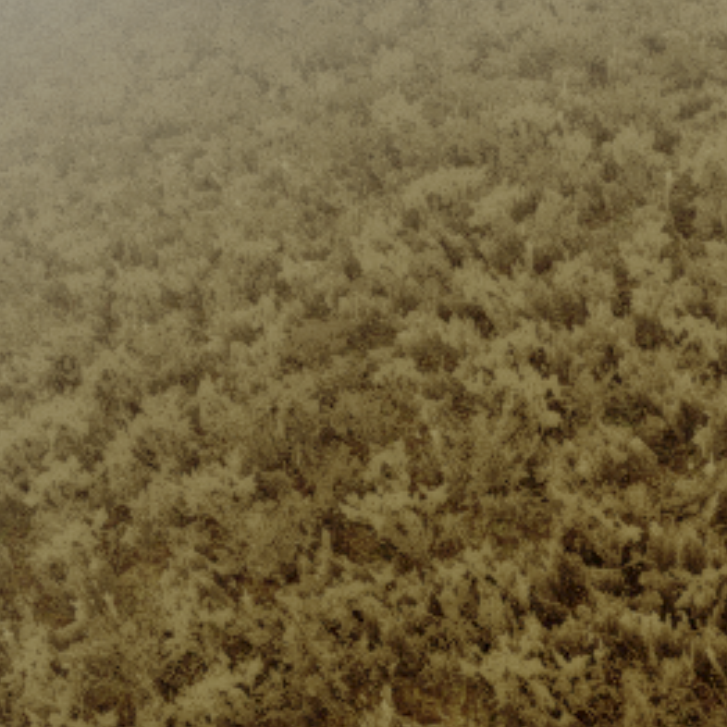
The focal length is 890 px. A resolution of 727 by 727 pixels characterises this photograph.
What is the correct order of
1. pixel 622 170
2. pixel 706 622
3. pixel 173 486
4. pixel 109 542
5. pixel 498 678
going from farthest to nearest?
pixel 622 170 > pixel 109 542 > pixel 173 486 > pixel 706 622 > pixel 498 678

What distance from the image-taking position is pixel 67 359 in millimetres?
8691

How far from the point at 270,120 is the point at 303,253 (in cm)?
267

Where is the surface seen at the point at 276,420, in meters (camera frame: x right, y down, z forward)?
(-0.74, 0.41, 7.29)

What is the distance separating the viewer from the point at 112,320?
9.41 m

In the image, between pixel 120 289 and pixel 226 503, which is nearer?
pixel 226 503

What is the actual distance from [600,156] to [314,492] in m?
4.41

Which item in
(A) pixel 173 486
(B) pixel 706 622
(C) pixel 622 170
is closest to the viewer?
(B) pixel 706 622

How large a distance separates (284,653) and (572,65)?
7.54 m

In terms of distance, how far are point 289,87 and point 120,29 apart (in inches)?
281

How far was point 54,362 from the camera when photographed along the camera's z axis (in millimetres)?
8642

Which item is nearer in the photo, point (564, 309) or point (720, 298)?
point (720, 298)

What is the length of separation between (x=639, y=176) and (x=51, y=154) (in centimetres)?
822

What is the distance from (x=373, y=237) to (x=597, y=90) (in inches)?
122

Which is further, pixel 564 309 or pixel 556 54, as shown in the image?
pixel 556 54

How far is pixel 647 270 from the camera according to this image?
24.2 ft

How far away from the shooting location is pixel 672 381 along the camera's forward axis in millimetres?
6309

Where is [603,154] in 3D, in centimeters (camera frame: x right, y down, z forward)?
(215, -195, 818)

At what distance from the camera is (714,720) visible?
4358 mm

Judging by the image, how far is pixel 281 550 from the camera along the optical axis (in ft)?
20.1

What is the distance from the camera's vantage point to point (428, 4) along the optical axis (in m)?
13.3

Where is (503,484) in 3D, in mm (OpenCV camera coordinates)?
(890, 742, 6266)

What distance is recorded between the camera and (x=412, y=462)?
6778 millimetres
